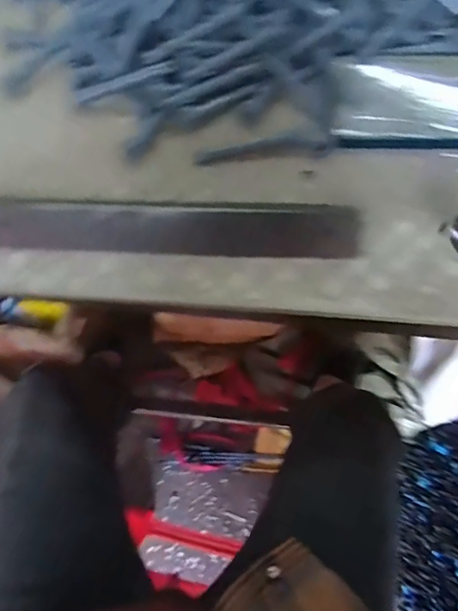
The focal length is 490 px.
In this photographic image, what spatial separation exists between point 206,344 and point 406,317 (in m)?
0.738

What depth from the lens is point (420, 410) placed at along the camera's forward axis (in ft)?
2.864

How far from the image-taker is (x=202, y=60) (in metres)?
0.425

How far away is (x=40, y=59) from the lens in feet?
1.476

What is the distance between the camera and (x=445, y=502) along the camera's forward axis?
81.6cm

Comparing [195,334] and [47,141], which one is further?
[195,334]

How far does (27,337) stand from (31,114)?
65.0 centimetres

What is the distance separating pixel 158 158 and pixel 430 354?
61.8 cm

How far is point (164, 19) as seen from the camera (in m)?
0.430

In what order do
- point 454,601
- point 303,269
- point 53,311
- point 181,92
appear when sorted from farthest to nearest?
point 53,311
point 454,601
point 181,92
point 303,269

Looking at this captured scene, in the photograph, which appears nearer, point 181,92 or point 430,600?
point 181,92

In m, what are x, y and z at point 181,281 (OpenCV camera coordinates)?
(-0.037, -0.018, 0.376)

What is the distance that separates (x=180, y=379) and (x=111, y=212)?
2.507 feet

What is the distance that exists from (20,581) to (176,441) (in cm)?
62.1

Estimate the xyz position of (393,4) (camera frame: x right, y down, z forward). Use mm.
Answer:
(147, -269, 451)

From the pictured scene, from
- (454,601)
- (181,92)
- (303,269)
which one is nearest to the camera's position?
(303,269)

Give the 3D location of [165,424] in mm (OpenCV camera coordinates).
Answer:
(-138, 257, 1030)

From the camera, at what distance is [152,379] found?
3.636ft

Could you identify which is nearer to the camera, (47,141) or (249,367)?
(47,141)

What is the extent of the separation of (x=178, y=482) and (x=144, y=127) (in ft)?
2.655

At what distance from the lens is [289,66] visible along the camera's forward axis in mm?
436

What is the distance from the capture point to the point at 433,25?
45.2cm

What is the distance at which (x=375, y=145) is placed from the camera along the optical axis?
0.428 m
